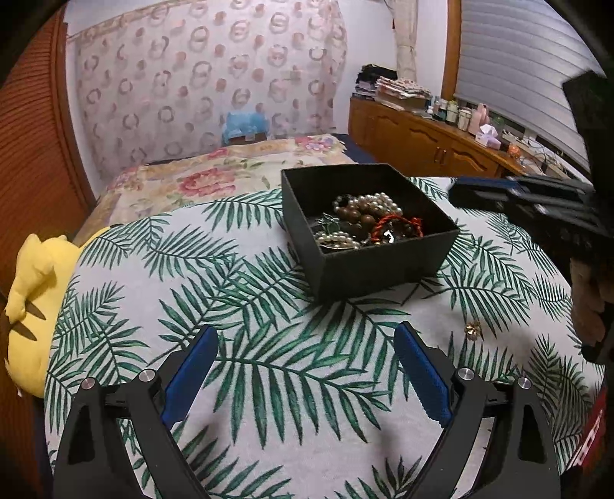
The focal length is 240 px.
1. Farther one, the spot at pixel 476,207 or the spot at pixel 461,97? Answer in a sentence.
Comparing the spot at pixel 461,97 and the spot at pixel 476,207, the more distant object is the spot at pixel 461,97.
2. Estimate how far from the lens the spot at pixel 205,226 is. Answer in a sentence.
The range from the camera to the spot at pixel 205,226 is 9.8 inches.
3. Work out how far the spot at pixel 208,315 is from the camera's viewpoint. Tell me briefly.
The spot at pixel 208,315 sits 6.8 inches from the camera.
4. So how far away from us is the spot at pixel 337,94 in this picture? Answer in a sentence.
The distance between the lens and the spot at pixel 337,94 is 68.8 inches.
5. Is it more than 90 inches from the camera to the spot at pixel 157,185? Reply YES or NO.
NO
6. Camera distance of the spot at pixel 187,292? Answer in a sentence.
Relative to the camera, the spot at pixel 187,292 sits at a depth of 7.4 inches.
